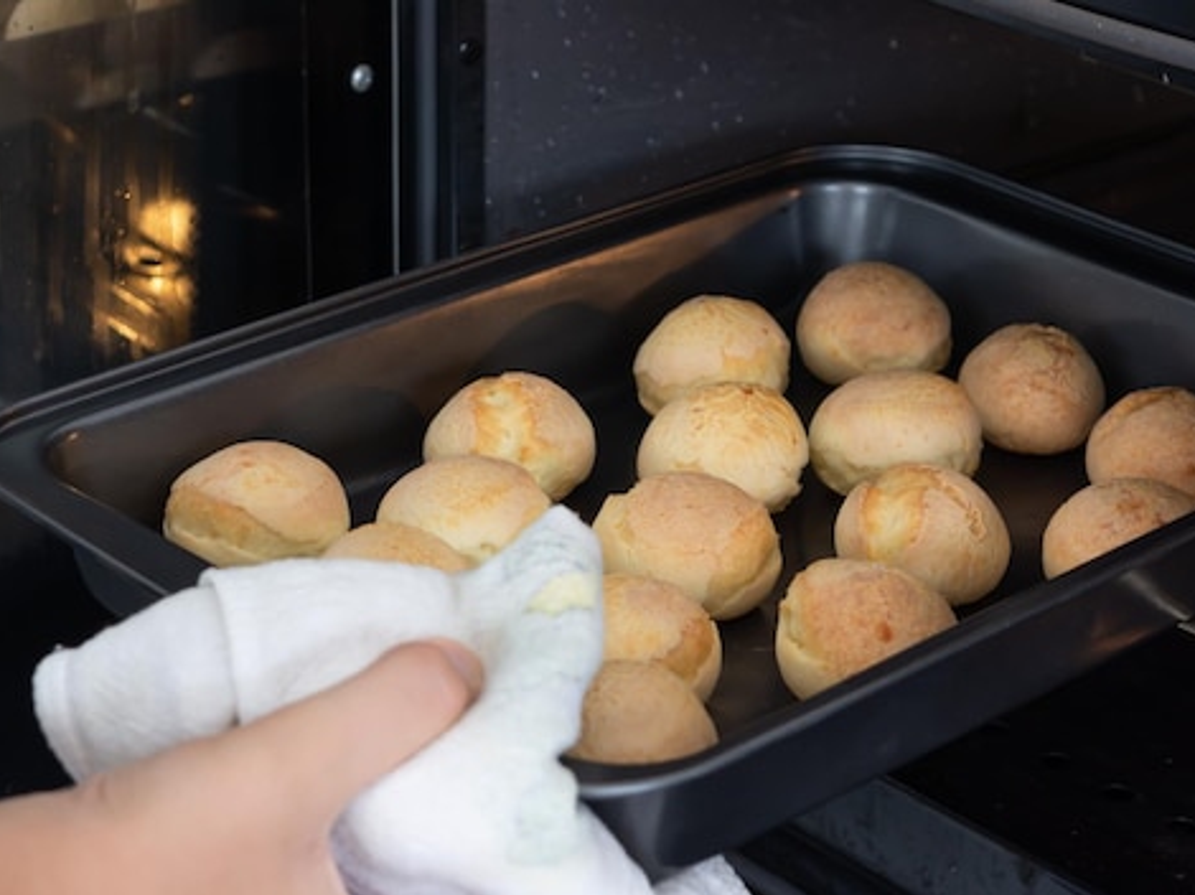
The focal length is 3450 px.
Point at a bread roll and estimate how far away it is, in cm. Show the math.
Pixel: (255, 504)
Edges: (163, 512), (344, 497)
Apparent size = √((344 − 163)² + (512 − 497)²) = 182 px
True size ≈ 5.3 cm
Depth = focal length × true size / apparent size = 3450 × 5.3 / 182 = 100.5 cm
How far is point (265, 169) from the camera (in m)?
1.141
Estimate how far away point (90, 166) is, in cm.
109.9
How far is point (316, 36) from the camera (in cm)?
112.2
